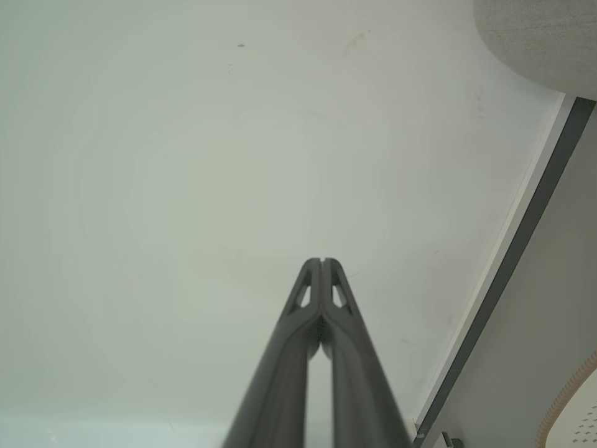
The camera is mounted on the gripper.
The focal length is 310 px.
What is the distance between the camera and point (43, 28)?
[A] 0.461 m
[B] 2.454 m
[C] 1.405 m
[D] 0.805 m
[A] 0.461 m
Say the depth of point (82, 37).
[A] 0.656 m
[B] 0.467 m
[B] 0.467 m
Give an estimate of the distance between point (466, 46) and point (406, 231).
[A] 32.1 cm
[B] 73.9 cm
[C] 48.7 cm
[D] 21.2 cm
[A] 32.1 cm
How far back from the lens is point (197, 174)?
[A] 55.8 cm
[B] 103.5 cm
[A] 55.8 cm
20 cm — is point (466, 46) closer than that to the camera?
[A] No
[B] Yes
[A] No
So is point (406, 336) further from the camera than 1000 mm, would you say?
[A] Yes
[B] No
[B] No
